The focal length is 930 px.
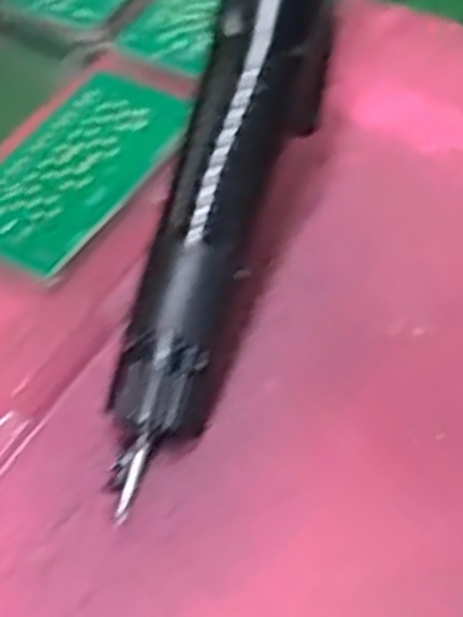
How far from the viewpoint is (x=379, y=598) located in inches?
11.23

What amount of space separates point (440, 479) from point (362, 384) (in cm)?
4.5

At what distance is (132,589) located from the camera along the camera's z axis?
0.296 metres

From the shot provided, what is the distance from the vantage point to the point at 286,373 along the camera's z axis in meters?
0.336

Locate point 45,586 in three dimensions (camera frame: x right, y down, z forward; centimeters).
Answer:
(-6.1, 9.1, 29.7)

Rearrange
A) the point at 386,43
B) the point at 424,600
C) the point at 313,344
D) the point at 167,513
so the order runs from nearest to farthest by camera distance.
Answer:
1. the point at 424,600
2. the point at 167,513
3. the point at 313,344
4. the point at 386,43

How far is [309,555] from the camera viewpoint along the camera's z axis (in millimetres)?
297

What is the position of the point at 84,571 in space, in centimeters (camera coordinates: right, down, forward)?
(-4.9, 8.7, 30.0)

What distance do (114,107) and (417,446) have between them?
197mm

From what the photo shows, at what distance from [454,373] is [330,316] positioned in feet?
0.162

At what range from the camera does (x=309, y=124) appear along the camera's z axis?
1.132 feet

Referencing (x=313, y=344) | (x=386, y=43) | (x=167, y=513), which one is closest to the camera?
(x=167, y=513)

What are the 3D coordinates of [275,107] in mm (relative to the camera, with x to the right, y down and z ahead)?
(15, -67, 331)

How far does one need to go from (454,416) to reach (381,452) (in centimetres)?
2.9

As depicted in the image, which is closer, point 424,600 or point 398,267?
point 424,600

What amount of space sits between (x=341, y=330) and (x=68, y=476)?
0.112 meters

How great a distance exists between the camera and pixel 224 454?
0.321 m

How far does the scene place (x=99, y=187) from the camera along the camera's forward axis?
0.379 metres

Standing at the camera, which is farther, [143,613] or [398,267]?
[398,267]

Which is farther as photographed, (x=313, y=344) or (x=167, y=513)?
(x=313, y=344)

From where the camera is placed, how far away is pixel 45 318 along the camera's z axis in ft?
1.145

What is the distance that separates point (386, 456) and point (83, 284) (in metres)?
0.129

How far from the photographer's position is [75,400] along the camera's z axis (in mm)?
333
